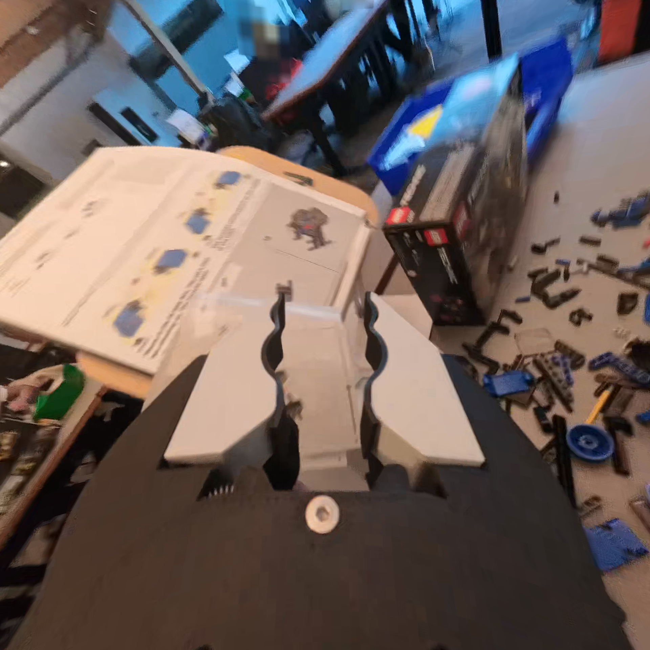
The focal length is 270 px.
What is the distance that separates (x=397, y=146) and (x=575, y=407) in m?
0.518

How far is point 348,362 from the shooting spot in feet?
0.733

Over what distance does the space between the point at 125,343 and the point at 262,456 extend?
250 millimetres

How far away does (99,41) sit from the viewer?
4791mm

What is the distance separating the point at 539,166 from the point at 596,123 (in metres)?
0.095

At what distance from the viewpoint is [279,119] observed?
8.535 feet

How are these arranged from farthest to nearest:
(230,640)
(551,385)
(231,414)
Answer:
(551,385)
(231,414)
(230,640)

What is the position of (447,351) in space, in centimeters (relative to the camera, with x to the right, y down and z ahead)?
(17.1, 3.6, 37.9)

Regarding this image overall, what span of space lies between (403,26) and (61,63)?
234.40 inches

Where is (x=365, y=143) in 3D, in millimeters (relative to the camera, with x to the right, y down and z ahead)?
(381, -1705, 2565)

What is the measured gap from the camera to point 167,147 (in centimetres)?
37.5

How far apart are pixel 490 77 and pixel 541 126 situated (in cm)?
18.0

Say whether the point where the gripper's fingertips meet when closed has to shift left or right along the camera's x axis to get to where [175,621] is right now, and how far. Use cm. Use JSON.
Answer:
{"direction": "left", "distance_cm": 2.1}

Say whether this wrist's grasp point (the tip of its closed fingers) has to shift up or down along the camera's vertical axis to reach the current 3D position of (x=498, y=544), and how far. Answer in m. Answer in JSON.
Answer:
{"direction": "down", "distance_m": 0.052}

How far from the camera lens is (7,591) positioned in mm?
1687

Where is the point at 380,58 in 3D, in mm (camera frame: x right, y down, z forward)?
(510, -2474, 2527)

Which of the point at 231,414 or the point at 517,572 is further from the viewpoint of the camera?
the point at 231,414

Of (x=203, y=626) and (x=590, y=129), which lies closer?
(x=203, y=626)

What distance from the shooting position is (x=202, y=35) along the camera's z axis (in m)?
4.987

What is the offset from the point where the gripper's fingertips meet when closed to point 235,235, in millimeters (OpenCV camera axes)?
(-104, -88, 163)

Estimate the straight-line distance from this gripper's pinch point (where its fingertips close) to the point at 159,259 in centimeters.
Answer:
23.3

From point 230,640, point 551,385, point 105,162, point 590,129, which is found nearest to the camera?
point 230,640

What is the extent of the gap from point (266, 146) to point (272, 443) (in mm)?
4254

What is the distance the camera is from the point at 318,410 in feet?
0.703

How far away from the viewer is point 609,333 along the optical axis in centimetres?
28.9

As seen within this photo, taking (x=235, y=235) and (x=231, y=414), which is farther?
(x=235, y=235)

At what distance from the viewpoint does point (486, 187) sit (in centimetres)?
29.2
